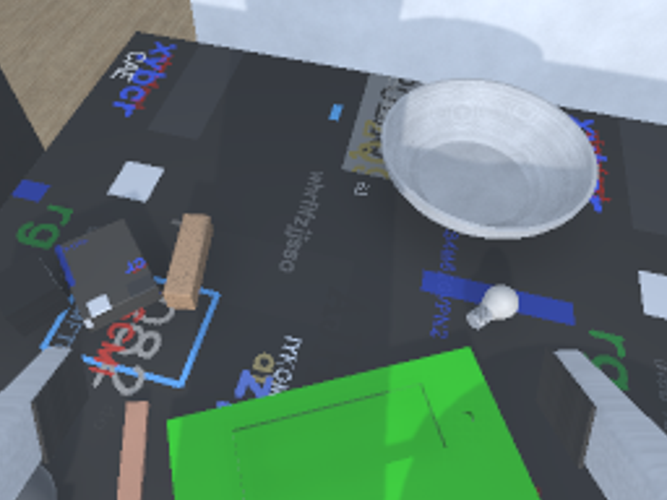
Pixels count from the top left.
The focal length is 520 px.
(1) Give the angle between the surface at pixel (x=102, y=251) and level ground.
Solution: 0 degrees
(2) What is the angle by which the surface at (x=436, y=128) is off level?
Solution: 39 degrees
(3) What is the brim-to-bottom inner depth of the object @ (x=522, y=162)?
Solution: 38 mm
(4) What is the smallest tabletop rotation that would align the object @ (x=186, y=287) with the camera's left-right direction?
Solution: 87 degrees
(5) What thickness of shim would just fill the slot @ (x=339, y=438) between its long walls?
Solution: 38 mm
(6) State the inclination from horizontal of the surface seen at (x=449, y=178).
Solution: 0 degrees
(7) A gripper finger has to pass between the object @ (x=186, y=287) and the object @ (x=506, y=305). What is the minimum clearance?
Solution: 178 mm
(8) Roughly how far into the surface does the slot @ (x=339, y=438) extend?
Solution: 6 mm
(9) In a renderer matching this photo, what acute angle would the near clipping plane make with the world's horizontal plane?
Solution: 34 degrees
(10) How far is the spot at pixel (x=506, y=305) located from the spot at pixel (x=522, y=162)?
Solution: 143 mm
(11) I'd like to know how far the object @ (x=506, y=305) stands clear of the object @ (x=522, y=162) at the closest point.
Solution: 31 mm
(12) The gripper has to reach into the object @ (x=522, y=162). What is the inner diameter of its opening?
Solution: 149 mm
